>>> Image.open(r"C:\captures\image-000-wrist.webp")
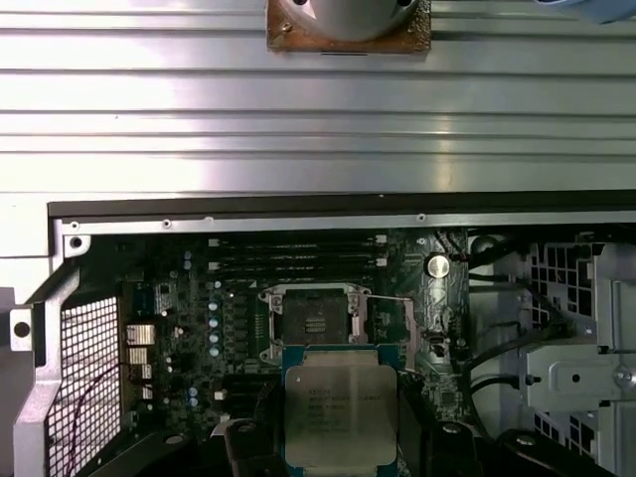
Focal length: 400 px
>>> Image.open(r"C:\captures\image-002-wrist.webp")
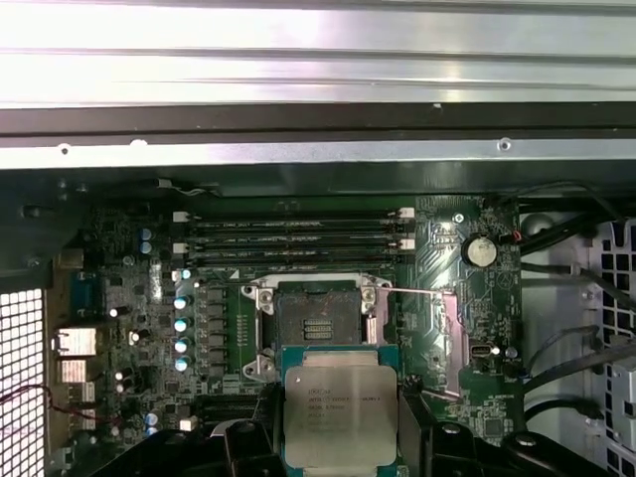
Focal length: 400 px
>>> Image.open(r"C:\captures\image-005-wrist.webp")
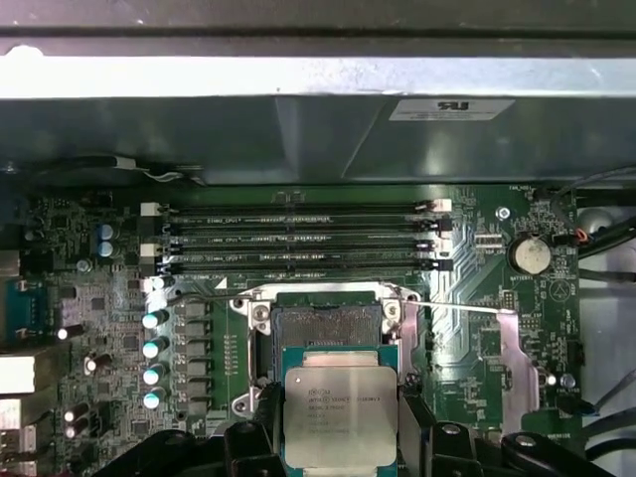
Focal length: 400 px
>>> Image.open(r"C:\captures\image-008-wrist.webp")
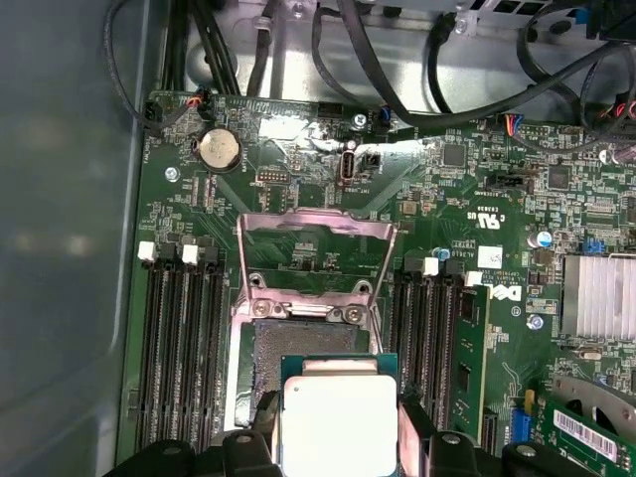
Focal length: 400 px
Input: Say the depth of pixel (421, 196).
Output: roughly 8.2 inches
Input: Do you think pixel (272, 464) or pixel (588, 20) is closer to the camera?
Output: pixel (272, 464)
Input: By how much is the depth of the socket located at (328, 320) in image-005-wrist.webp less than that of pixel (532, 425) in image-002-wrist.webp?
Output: 2.9 inches
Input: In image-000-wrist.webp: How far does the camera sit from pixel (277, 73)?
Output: roughly 15.1 inches
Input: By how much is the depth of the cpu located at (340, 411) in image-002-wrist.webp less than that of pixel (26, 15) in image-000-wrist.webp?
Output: 9.2 inches
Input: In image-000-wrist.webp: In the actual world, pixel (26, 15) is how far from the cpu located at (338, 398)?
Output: roughly 18.5 inches
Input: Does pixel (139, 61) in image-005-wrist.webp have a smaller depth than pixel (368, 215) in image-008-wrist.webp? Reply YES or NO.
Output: YES
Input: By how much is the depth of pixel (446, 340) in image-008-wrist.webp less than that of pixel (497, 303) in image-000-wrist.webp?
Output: 7.0 inches
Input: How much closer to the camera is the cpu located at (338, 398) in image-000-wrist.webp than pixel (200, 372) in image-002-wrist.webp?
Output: 4.8 inches
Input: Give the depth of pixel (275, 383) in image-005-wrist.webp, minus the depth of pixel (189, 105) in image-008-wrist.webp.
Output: -1.2 inches
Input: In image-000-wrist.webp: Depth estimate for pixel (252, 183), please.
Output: roughly 15.1 inches
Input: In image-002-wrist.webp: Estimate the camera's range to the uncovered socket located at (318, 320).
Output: roughly 10.6 inches
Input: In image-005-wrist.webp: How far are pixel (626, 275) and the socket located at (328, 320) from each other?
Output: roughly 7.3 inches
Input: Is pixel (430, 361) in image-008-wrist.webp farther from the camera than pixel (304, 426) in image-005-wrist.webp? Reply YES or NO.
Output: YES
